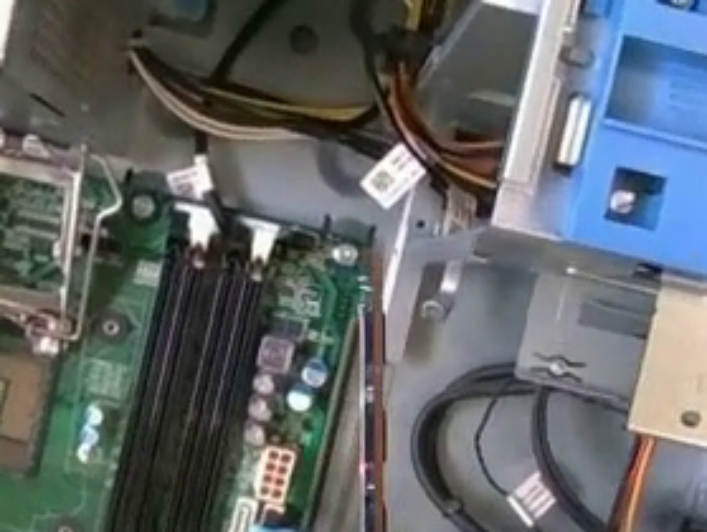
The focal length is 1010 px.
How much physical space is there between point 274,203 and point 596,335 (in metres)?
0.12

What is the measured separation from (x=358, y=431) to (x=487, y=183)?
100 millimetres

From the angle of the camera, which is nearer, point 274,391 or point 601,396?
point 601,396

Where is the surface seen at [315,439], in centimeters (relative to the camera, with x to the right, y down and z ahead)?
(-1.3, 6.1, 35.0)

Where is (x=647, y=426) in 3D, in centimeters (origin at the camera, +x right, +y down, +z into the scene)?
(6.1, 3.4, 21.0)

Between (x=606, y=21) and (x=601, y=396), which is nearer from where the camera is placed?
(x=606, y=21)

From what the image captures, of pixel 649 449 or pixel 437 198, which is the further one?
pixel 437 198

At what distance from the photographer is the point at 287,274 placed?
1.147 feet

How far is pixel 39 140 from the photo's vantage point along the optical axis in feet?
1.04

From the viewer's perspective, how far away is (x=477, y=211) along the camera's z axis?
333 mm

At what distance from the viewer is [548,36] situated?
0.672 feet

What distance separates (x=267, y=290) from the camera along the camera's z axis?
1.145 ft

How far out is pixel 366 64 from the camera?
36.1 cm

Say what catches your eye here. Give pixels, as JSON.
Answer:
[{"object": "ram", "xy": [368, 447]}]

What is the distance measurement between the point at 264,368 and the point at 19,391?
86 mm

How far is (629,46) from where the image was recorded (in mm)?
204

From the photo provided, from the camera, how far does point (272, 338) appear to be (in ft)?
1.12

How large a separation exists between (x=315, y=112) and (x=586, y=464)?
15.9 cm
